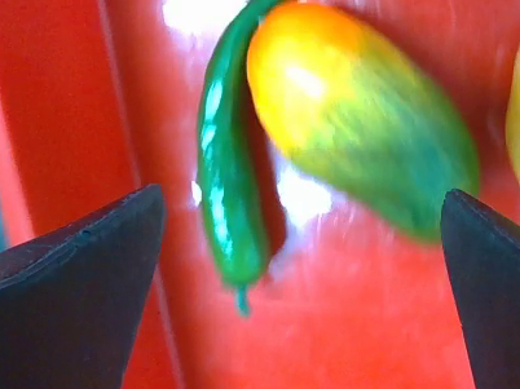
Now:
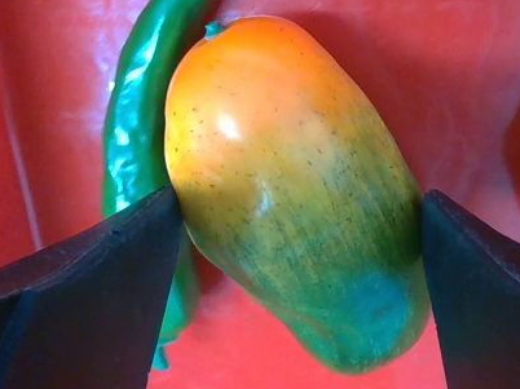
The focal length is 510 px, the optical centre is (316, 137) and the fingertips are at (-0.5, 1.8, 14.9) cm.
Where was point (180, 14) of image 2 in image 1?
[244, 37]
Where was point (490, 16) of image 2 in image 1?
[450, 11]
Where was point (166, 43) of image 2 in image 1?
[235, 56]
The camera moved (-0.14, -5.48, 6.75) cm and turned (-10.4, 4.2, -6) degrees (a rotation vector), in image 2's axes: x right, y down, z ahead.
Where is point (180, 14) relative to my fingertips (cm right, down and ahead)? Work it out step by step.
In image 1: (244, 37)
Lens distortion: small
Corrected for the turn = (244, 37) rotated by (10.4, -4.2, 6) degrees = (217, -75)
Disparity in y = -75 − 14 = -89 px
Pixels from centre = -75 − 137 = -212 px
Depth = (focal length × move down − pixels from centre × move ahead) / disparity = (510 × (-5.48) − (-212) × 6.75) / (-89) = (-2794.8 − (-1431)) / (-89) = -1363.8 / (-89) = 15.3 cm
Right of the camera = (x − centre x) × depth / focal length = (180 − 316) × 15.3 / 510 = -4.1 cm
Down from the camera = (y − centre y) × depth / focal length = (14 − 137) × 15.3 / 510 = -3.7 cm
From the fingertips = (right, down, depth) − fingertips = (-4.1, -3.7, 15.3) − (-0.5, 1.8, 14.9) = (-3.6, -5.5, 0.4) cm
Between the fingers? no
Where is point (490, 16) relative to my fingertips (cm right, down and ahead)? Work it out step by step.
In image 1: (450, 11)
Lens distortion: small
Corrected for the turn = (450, 11) rotated by (10.4, -4.2, 6) degrees = (435, -76)
Disparity in y = -76 − 16 = -92 px
Pixels from centre = -76 − 137 = -213 px
Depth = (focal length × move down − pixels from centre × move ahead) / disparity = (510 × (-5.48) − (-213) × 6.75) / (-92) = (-2794.8 − (-1437.75)) / (-92) = -1357.05 / (-92) = 14.8 cm
Right of the camera = (x − centre x) × depth / focal length = (490 − 316) × 14.8 / 510 = 5.0 cm
Down from the camera = (y − centre y) × depth / focal length = (16 − 137) × 14.8 / 510 = -3.5 cm
From the fingertips = (right, down, depth) − fingertips = (5.0, -3.5, 14.8) − (-0.5, 1.8, 14.9) = (5.5, -5.3, -0.1) cm
Between the fingers? no
